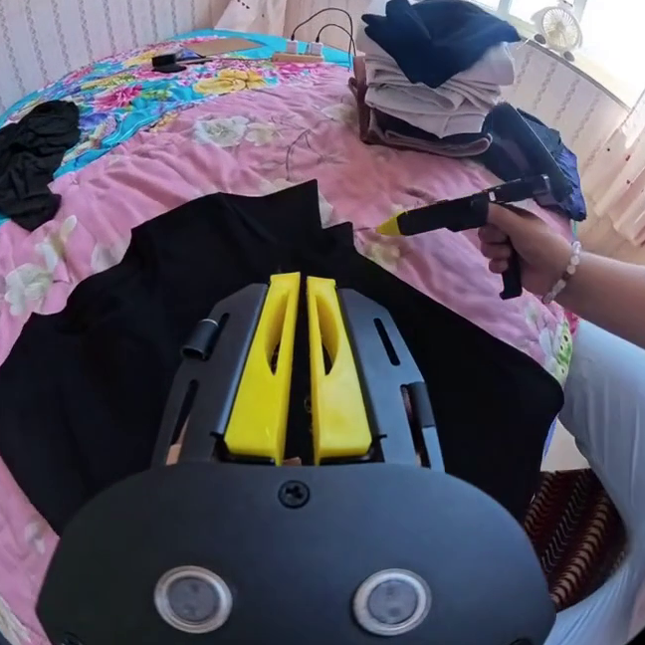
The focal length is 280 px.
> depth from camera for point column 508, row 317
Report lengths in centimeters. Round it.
Roughly 35 cm from the viewpoint.
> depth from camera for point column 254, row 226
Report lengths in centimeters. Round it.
Roughly 35 cm from the viewpoint.
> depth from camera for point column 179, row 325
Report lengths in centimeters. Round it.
Roughly 28 cm from the viewpoint.
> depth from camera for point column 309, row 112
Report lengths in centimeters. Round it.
Roughly 52 cm from the viewpoint.
